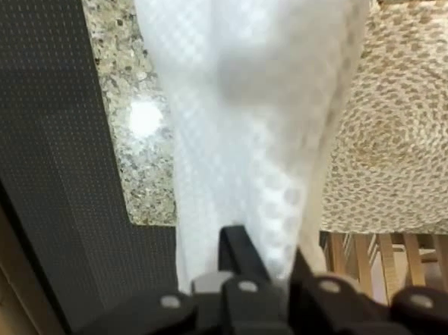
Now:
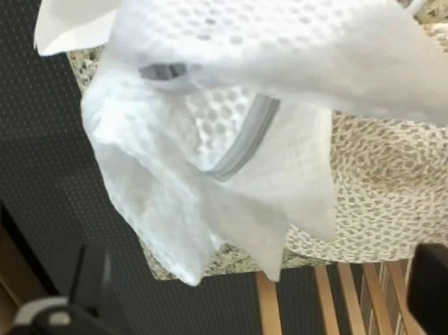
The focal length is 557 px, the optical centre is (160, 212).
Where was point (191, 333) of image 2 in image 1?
[151, 288]
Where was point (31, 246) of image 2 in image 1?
[2, 181]
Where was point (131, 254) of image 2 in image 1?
[106, 196]
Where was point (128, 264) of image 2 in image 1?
[98, 212]
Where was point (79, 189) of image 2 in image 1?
[58, 130]
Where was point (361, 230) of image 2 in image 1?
[338, 200]
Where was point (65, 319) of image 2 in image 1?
on the gripper
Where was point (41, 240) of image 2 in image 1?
[13, 177]
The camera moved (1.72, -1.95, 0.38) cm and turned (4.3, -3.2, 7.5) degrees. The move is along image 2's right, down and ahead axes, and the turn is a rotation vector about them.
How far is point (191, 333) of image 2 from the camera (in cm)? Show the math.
Match in image 1: (151, 288)
Lens distortion: small
With the camera's turn undone = (151, 288) rotated by (-4.3, 3.2, -7.5) degrees = (195, 330)
Shift in x = 195 - 191 = 4 px, too small to triangulate
Depth ≈ 271.4 cm
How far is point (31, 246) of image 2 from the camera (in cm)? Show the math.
Match in image 1: (2, 181)
Lens distortion: small
With the camera's turn undone = (2, 181) rotated by (-4.3, 3.2, -7.5) degrees = (35, 241)
Shift in y = 241 - 246 = -5 px, too small to triangulate
Depth ≈ 229.9 cm
